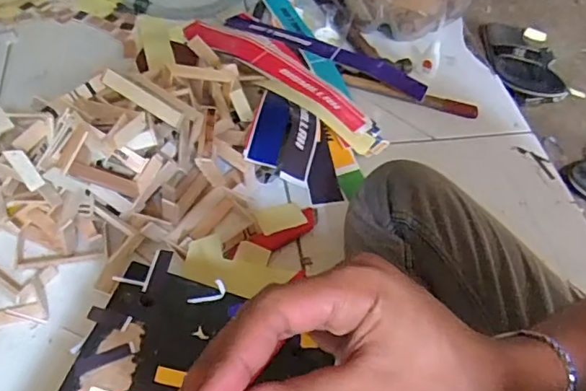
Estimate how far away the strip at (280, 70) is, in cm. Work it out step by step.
Edges: (194, 21), (365, 120)
True span ≈ 30.5 cm
Span in pixels = √((365 − 194)² + (120 − 21)²) = 198 px
Focal length ≈ 530 px
Distance from the camera = focal length × true span / span in pixels = 530 × 30.5 / 198 = 81.6 cm
